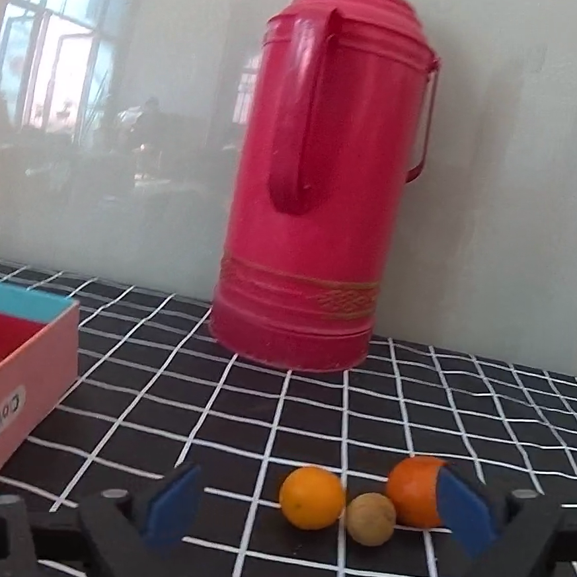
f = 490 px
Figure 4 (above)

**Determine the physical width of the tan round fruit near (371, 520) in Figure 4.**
1.0 inches

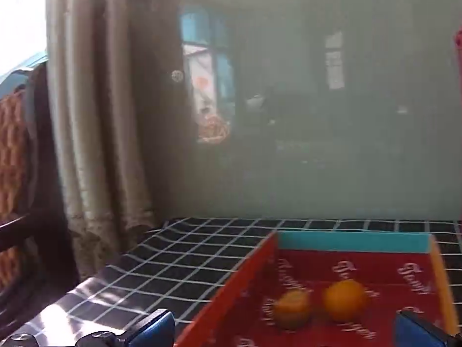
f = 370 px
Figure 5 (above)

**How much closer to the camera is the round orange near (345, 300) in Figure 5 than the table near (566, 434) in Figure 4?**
3.3 inches

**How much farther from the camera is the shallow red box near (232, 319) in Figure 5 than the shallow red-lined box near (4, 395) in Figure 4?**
3.2 inches

